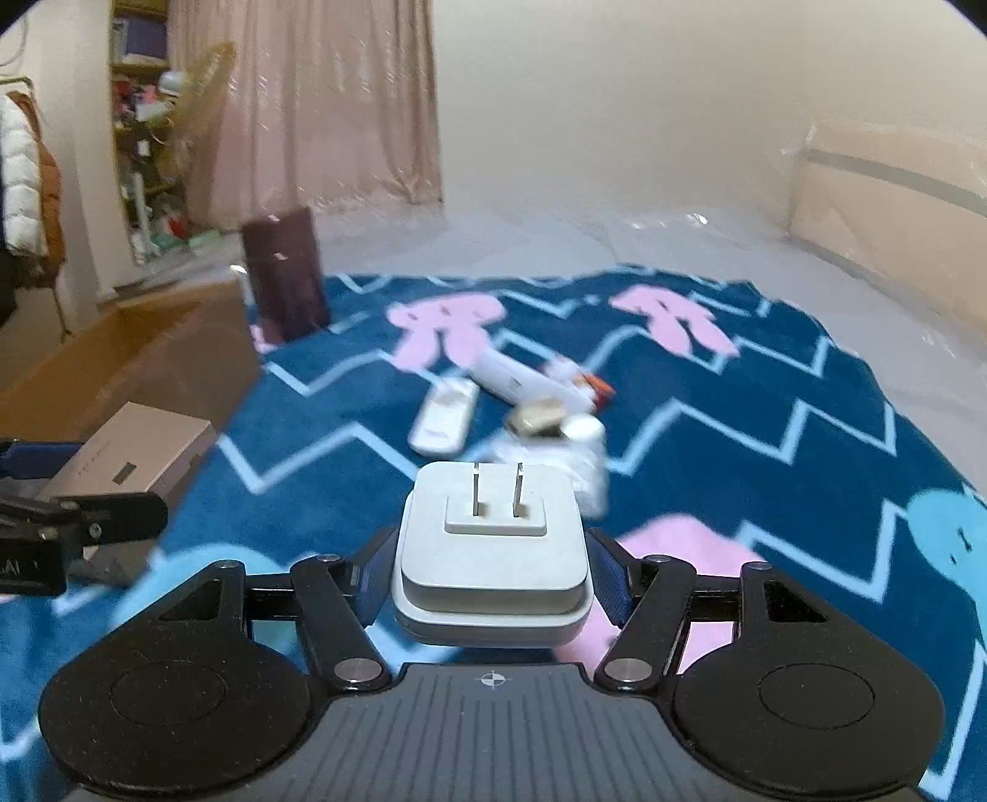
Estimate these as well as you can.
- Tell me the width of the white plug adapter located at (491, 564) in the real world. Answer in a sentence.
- The width of the white plug adapter located at (491, 564) is 4.9 cm.
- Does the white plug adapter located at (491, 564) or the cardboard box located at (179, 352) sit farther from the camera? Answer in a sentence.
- Of the white plug adapter located at (491, 564) and the cardboard box located at (179, 352), the more distant from the viewpoint is the cardboard box.
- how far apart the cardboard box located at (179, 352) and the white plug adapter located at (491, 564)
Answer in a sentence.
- The cardboard box located at (179, 352) and the white plug adapter located at (491, 564) sit about 38.0 cm from each other.
